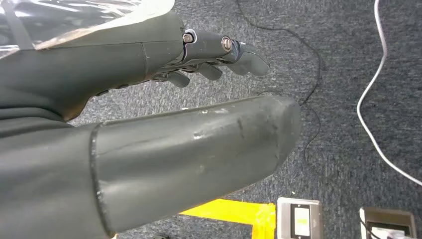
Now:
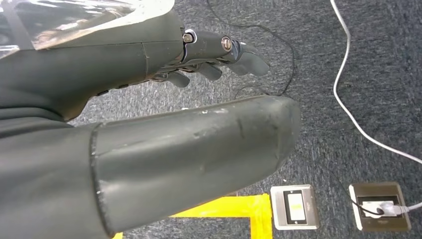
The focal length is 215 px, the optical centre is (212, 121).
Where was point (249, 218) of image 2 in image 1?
[251, 226]
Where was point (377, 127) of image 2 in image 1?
[398, 153]
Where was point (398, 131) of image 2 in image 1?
[420, 160]
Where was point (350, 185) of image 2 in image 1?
[361, 208]
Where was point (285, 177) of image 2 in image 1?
[294, 189]
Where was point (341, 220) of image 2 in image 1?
out of view
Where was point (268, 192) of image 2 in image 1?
[274, 203]
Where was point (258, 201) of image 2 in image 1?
[262, 210]
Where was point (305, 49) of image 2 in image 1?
[333, 60]
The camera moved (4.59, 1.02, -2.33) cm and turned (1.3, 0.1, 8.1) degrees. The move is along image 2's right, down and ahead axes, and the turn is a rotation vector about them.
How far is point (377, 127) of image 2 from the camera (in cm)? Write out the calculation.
In image 1: (398, 153)
Lens distortion: small
With the camera's turn undone = (398, 153) rotated by (-1.3, -0.1, -8.1) degrees = (401, 131)
Disparity in x = 401 − 377 = 24 px
Pixels from centre = 401 − 212 = 189 px
Depth = (focal length × move right − pixels from centre × move ahead) ÷ disparity = (215 × 4.59 − 189 × (-2.33)) ÷ 24 = (986.85 − (-440.37)) ÷ 24 = 1427.22 ÷ 24 = 59.5 cm
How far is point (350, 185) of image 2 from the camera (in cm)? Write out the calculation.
In image 1: (361, 208)
Lens distortion: small
With the camera's turn undone = (361, 208) rotated by (-1.3, -0.1, -8.1) degrees = (373, 192)
Disparity in x = 373 − 350 = 23 px
Pixels from centre = 373 − 212 = 161 px
Depth = (focal length × move right − pixels from centre × move ahead) ÷ disparity = (215 × 4.59 − 161 × (-2.33)) ÷ 23 = (986.85 − (-375.13)) ÷ 23 = 1361.98 ÷ 23 = 59.2 cm
